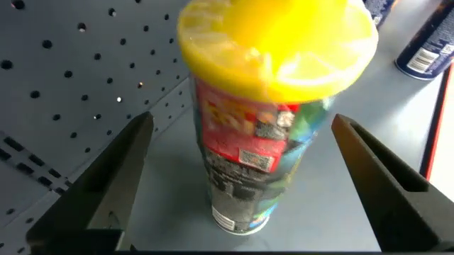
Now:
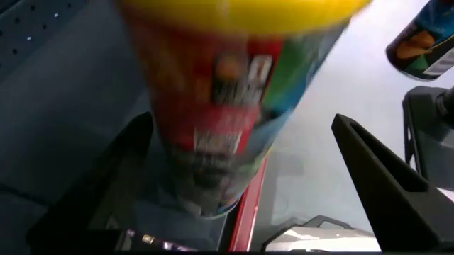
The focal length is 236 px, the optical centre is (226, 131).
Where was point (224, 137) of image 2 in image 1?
moved
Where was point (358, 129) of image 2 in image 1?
on the gripper
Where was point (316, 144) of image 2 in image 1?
hidden
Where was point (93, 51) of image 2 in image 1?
hidden
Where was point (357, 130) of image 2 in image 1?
on the gripper
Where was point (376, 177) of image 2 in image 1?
on the gripper
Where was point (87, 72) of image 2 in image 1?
hidden
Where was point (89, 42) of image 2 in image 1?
hidden
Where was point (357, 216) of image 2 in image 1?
out of view
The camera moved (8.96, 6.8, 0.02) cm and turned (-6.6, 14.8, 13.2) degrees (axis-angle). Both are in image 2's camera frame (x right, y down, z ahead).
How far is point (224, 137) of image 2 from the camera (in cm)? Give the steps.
In image 1: it moved, so can't triangulate
Estimated depth: about 9.5 cm
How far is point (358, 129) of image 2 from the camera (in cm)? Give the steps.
In image 1: it moves with the camera, so can't triangulate
Estimated depth: about 11.1 cm
